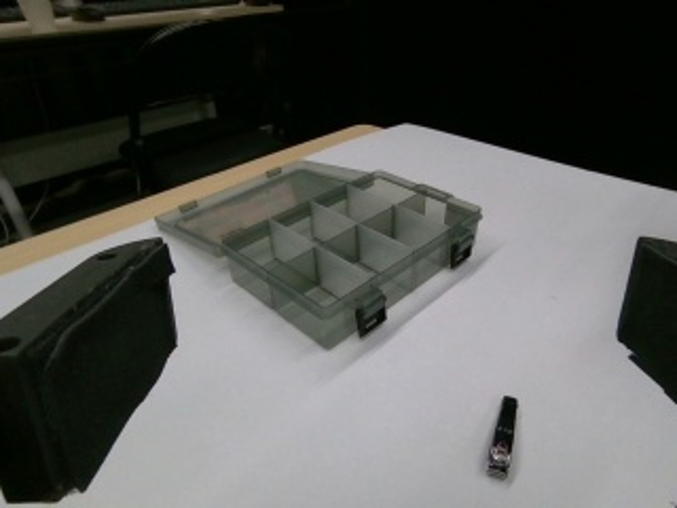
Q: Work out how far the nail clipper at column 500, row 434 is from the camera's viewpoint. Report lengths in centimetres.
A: approximately 25.3 cm
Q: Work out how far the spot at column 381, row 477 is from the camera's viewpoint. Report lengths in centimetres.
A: approximately 24.8 cm
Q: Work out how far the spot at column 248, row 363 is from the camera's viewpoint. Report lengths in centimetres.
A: approximately 32.4 cm
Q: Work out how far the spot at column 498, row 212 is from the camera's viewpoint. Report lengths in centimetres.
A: approximately 48.8 cm
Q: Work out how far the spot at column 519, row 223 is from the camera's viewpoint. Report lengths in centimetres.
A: approximately 46.9 cm
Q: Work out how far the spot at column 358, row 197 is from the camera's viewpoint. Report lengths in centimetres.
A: approximately 45.7 cm
